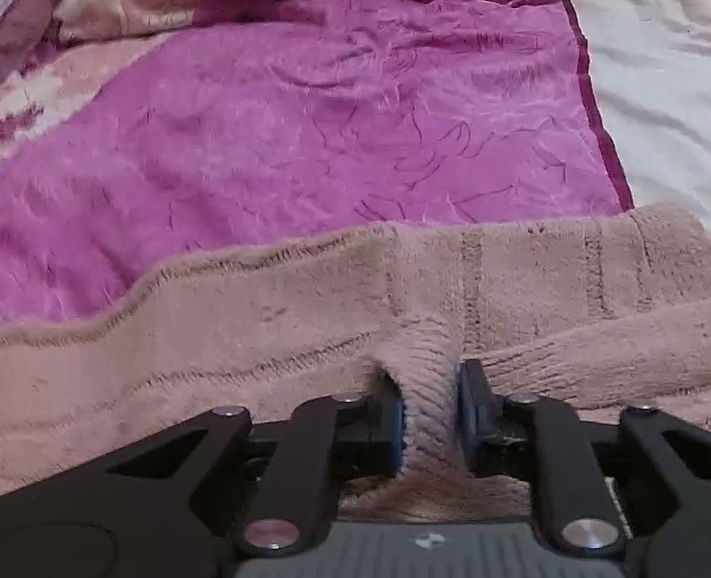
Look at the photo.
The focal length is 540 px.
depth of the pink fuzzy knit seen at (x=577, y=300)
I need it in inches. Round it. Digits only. 7
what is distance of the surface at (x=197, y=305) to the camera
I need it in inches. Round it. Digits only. 7
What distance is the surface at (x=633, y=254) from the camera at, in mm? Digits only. 188
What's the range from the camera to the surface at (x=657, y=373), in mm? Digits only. 143
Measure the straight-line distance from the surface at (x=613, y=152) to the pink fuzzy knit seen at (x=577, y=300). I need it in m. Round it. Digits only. 0.12
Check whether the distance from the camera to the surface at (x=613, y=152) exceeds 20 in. no
